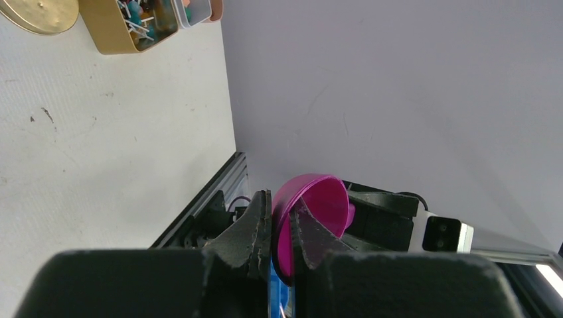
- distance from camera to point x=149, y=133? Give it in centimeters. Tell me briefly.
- Estimated at 44.0 cm.
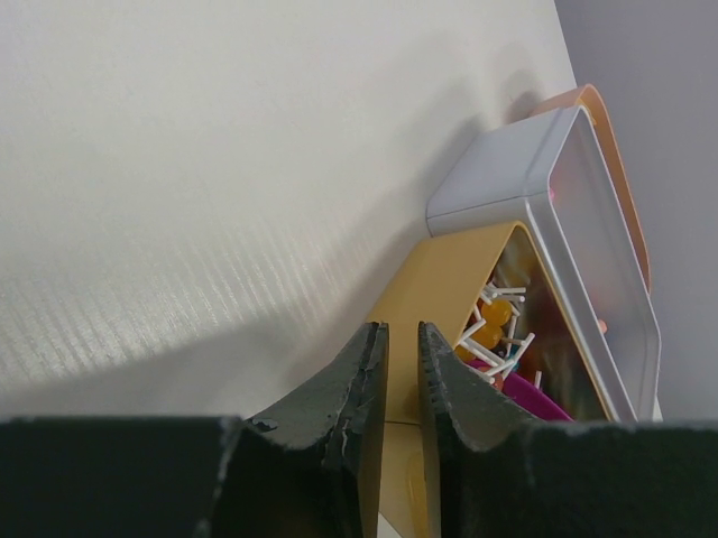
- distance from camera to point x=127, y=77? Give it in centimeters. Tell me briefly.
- Estimated at 14.3 cm.
